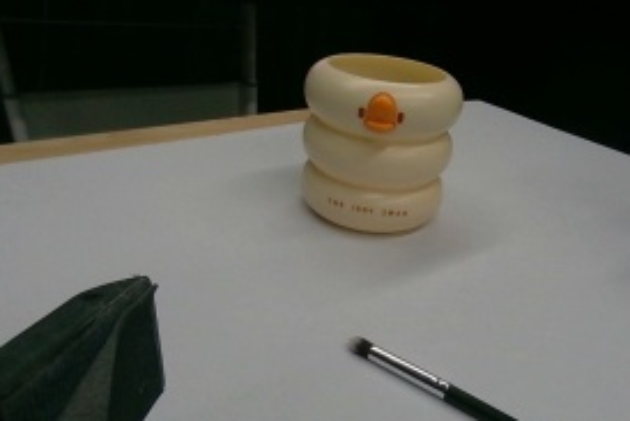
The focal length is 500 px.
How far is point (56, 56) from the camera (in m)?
1.456
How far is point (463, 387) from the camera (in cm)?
23.3
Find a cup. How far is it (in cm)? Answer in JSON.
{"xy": [382, 97], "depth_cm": 28.6}
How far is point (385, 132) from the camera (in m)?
0.295
